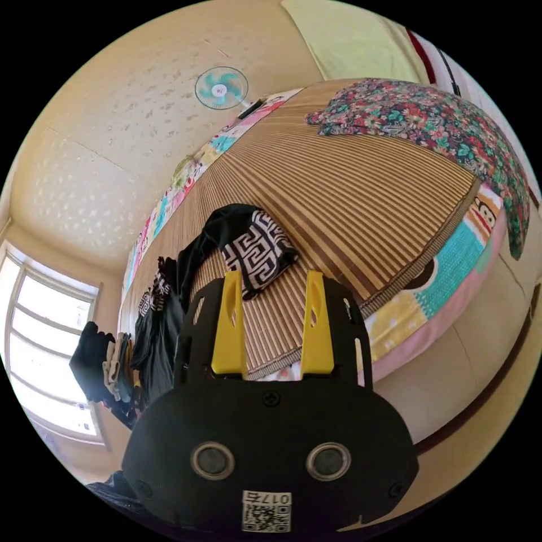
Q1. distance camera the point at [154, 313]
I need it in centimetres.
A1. Approximately 38.1 centimeters

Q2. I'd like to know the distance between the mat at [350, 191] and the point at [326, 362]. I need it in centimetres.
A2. Approximately 22.7 centimeters

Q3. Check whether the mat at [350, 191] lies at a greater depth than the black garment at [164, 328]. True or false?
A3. False

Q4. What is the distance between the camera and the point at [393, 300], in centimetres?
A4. Approximately 12.8 centimeters

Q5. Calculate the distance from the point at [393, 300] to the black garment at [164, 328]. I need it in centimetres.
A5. Approximately 46.7 centimeters

